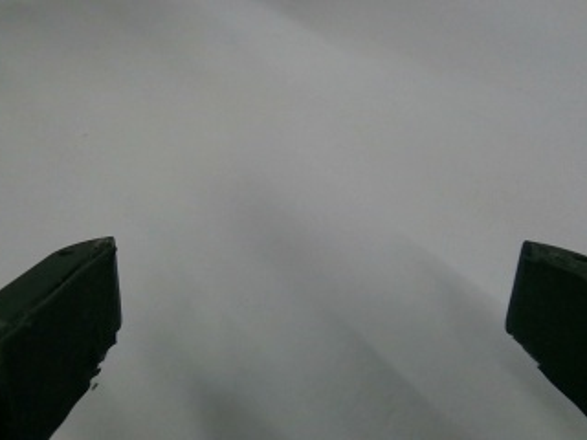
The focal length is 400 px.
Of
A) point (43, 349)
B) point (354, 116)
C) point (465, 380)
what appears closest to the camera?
point (43, 349)

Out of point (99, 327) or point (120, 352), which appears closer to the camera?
point (99, 327)

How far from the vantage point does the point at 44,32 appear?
23.5 cm

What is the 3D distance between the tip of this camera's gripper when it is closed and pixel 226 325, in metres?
0.040

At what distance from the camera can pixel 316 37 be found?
0.780ft

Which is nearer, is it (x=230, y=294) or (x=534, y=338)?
(x=534, y=338)

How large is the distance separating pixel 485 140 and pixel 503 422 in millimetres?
122

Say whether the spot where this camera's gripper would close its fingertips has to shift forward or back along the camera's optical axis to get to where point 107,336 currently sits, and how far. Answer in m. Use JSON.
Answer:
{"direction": "back", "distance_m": 0.034}

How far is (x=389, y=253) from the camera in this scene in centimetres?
14.7

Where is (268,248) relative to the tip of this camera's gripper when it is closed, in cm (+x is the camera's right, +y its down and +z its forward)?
(-1.2, 0.4, 3.4)

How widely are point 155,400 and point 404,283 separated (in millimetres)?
88

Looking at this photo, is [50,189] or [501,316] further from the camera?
[50,189]

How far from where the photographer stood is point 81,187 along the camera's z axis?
162 millimetres

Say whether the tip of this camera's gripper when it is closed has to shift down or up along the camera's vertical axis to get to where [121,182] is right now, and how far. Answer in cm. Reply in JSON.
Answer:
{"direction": "up", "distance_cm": 2.2}

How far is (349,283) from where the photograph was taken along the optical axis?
13.9 cm

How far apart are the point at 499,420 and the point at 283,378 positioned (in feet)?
0.202

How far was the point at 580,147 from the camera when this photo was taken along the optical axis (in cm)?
18.5

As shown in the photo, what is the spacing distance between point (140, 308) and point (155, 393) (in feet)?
0.094

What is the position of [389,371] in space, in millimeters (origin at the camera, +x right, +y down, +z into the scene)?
(29, 46, 121)

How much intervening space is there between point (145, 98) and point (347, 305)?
14.5cm

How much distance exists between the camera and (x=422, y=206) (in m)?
0.161

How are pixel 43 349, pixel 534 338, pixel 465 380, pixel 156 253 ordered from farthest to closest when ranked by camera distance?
pixel 156 253 → pixel 465 380 → pixel 534 338 → pixel 43 349

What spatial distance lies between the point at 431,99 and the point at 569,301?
0.488ft

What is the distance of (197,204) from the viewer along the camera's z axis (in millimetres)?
158

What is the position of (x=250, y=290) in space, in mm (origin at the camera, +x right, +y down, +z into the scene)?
(-15, 24, 136)

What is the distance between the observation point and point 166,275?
0.454 feet

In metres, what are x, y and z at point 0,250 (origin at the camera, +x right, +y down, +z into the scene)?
(-0.109, 0.011, 0.142)
